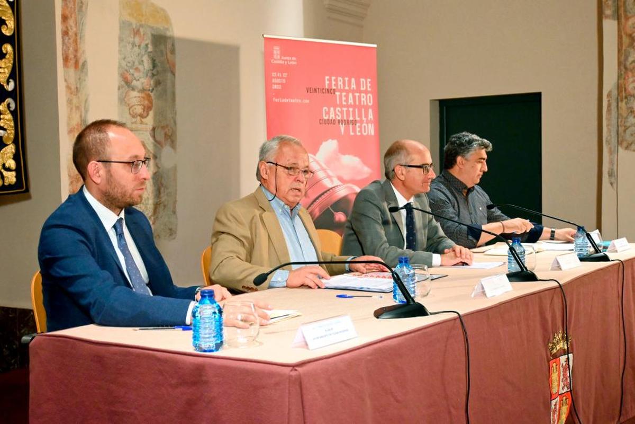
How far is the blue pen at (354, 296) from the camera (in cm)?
256.7
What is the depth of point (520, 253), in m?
3.107
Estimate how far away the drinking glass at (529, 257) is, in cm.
302.9
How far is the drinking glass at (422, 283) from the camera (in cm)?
253.7
